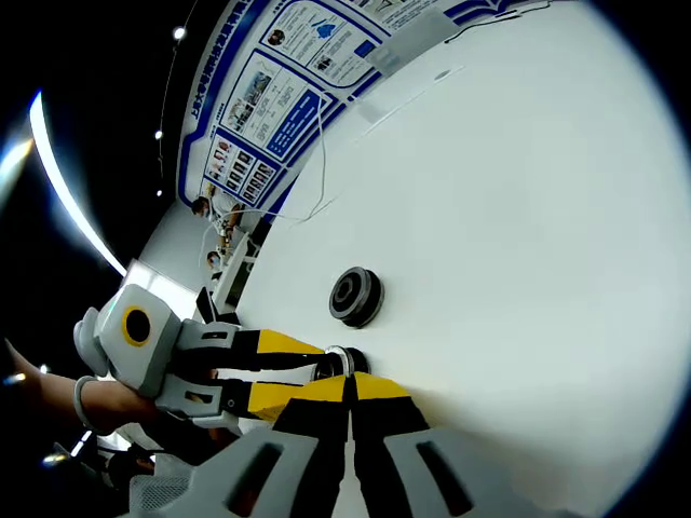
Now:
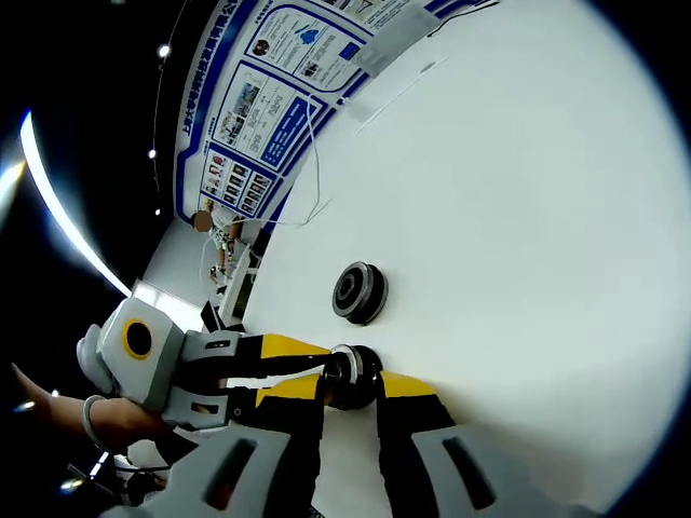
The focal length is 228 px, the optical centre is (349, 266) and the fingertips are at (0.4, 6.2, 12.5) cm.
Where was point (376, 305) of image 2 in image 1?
[372, 310]
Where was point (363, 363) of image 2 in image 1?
[354, 365]
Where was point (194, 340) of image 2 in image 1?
[191, 329]
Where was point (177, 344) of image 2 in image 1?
[174, 333]
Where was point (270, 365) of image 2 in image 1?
[264, 359]
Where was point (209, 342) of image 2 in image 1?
[206, 333]
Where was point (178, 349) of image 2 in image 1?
[175, 337]
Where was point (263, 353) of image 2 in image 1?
[260, 348]
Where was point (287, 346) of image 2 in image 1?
[283, 343]
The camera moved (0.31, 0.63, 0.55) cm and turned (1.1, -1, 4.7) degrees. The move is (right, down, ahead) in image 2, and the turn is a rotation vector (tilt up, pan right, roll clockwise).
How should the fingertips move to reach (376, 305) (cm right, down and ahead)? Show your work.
Match in image 1: (372, 310)
Lens distortion: small
Corrected for the turn = (372, 310) rotated by (-1.1, 1, -4.7) degrees = (380, 312)
Disparity in y = 312 - 305 = 7 px, too small to triangulate
Estimated depth ≈ 14.9 cm
Right of the camera = (x - centre x) × depth / focal length = (376 - 349) × 14.9 / 228 = 1.8 cm
Down from the camera = (y - centre y) × depth / focal length = (305 - 266) × 14.9 / 228 = 2.5 cm
From the fingertips = (right, down, depth) - fingertips = (1.8, 2.5, 14.9) - (0.4, 6.2, 12.5) = (1.4, -3.7, 2.4) cm
Would closing now pinch that exact spot? no
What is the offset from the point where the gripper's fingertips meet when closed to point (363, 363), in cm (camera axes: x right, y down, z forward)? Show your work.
Match in image 1: (354, 365)
Lens distortion: small
Corrected for the turn = (354, 365) rotated by (-1.1, 1, -4.7) degrees = (366, 369)
Disparity in y = 369 - 363 = 6 px, too small to triangulate
Estimated depth ≈ 12.3 cm
Right of the camera ≈ 0.8 cm
Down from the camera ≈ 5.6 cm
From the fingertips = (right, down, depth) - fingertips = (0.8, 5.6, 12.3) - (0.4, 6.2, 12.5) = (0.4, -0.6, -0.2) cm
Would closing now pinch that exact spot? yes
